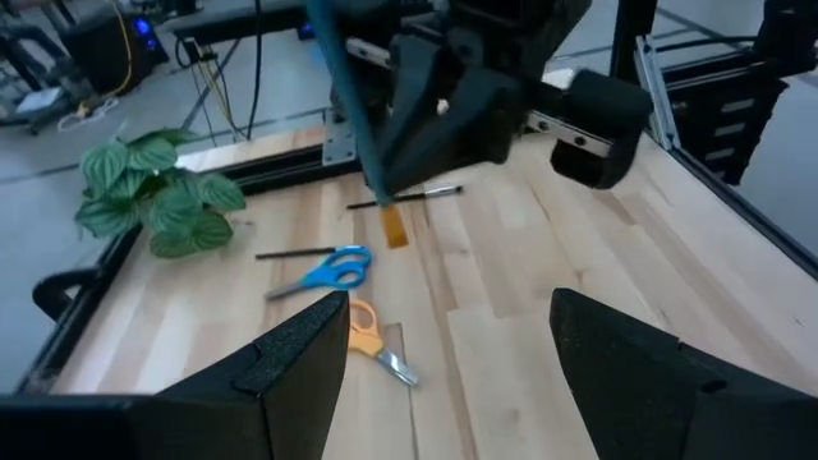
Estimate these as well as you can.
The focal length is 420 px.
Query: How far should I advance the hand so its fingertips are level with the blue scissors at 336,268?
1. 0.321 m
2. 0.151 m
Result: 1
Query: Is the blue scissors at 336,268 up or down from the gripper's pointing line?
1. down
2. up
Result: 1
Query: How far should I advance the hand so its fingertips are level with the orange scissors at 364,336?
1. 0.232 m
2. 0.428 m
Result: 1
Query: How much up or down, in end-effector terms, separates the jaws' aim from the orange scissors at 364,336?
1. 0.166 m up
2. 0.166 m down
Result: 2
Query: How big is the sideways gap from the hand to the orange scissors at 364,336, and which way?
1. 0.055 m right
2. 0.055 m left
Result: 2
